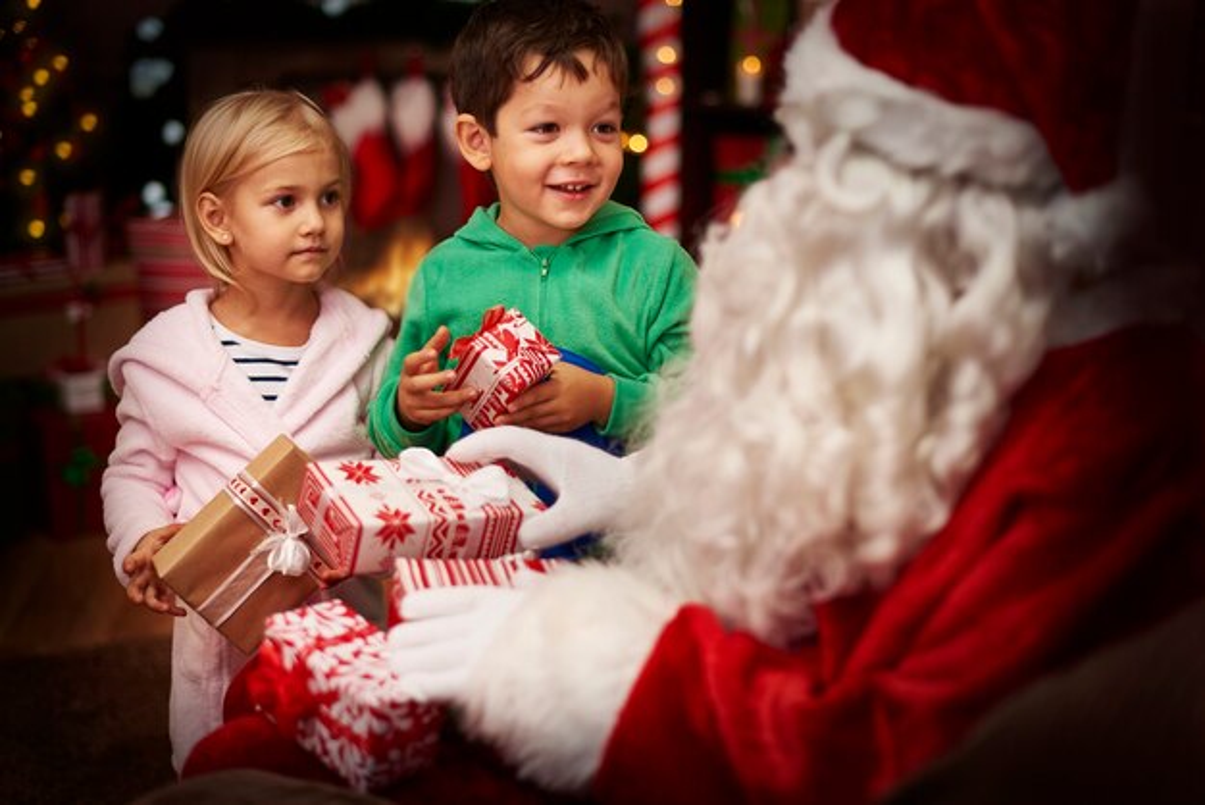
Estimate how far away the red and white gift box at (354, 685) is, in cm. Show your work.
Edges: (266, 623), (433, 759)
True size ≈ 16.9 cm
Apparent size = √((433 - 266)² + (759 - 623)²) = 215 px
Focal length ≈ 1300 px
Distance from the camera = focal length × true size / apparent size = 1300 × 16.9 / 215 = 102.2 cm
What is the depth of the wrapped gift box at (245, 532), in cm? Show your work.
Edges: (168, 589), (308, 457)
True size ≈ 18.7 cm
Apparent size = √((308 - 168)² + (589 - 457)²) = 192 px
Distance from the camera = focal length × true size / apparent size = 1300 × 18.7 / 192 = 126.6 cm
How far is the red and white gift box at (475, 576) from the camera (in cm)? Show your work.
Edges: (385, 625), (565, 561)
True size ≈ 15.8 cm
Apparent size = √((565 - 385)² + (625 - 561)²) = 191 px
Distance from the camera = focal length × true size / apparent size = 1300 × 15.8 / 191 = 107.5 cm
